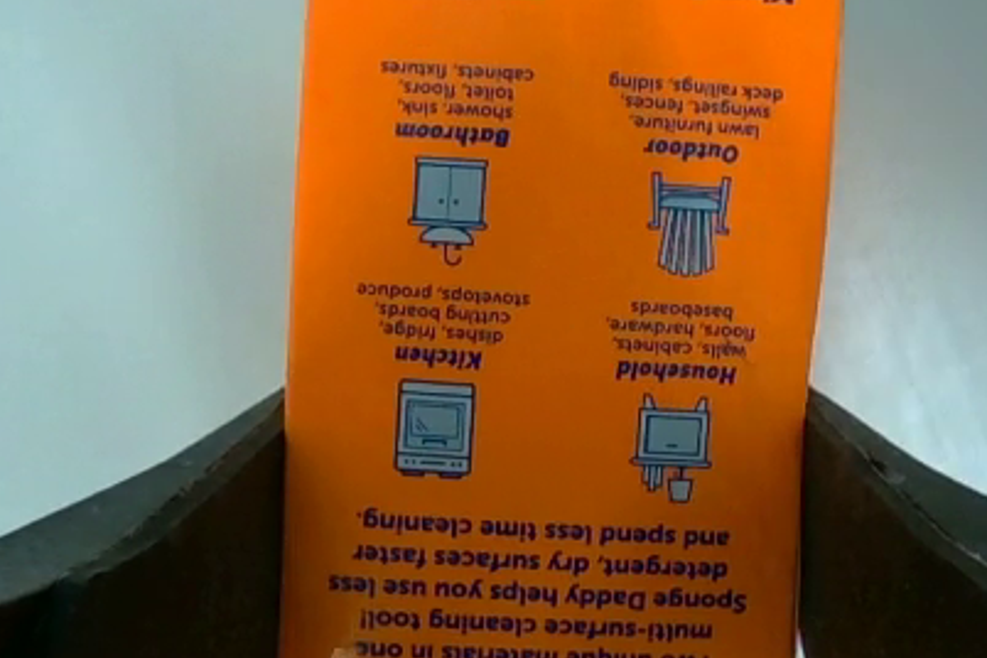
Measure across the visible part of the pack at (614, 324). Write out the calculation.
Physical size ≈ 6.6 cm
Endpoints: (289, 303), (811, 337)
Size in pixels = √((811 - 289)² + (337 - 303)²) = 523 px
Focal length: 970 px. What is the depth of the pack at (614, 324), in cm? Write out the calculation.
Distance from the camera = focal length × physical size / size in pixels = 970 × 6.6 / 523 = 12.2 cm
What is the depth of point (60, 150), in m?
0.22
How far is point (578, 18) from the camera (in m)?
0.12
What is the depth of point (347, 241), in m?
0.12
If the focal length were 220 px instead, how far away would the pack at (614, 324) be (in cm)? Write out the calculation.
Distance from the camera = focal length × physical size / size in pixels = 220 × 6.6 / 523 = 2.8 cm
